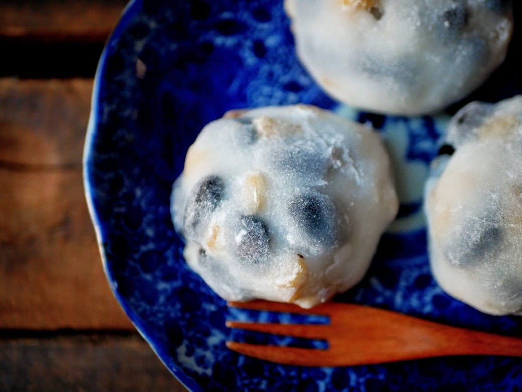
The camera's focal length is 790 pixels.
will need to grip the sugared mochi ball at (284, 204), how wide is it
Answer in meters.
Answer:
Around 0.054 m, I'd say.
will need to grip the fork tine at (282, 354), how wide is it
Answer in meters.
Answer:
Around 0.004 m, I'd say.
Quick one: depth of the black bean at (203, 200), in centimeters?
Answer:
Roughly 19.0 cm.
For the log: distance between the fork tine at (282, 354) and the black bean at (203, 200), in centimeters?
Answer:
It's about 4.7 cm.
